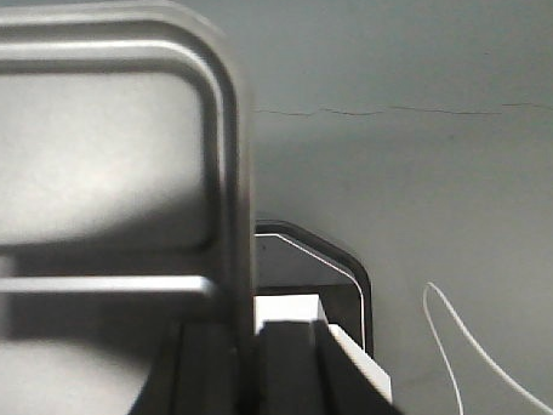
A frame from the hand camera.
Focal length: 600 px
Report the depth value at the surface at (x=380, y=111).
approximately 91.3 cm
Distance from camera to the tray seen at (x=35, y=160): does it exceed 20 cm?
no
What is the true 3D distance from the surface at (x=380, y=111) to the tray seen at (x=35, y=160)?
approximately 81.9 cm
What's the camera depth reading for the surface at (x=332, y=58)?
approximately 92.7 cm
Estimate the camera's range to the surface at (x=56, y=63).
approximately 12.7 cm
How much more depth does the surface at (x=517, y=354) have than the surface at (x=7, y=117)?
approximately 101.1 cm
